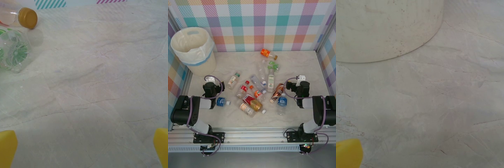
Query: What depth does the camera see the bin near 373,19 at in meters? Format: JSON
Result: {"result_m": 0.161}
Query: gripper axis vs the bin near 373,19: inside 0.044 metres? Format: JSON
Result: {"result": false}
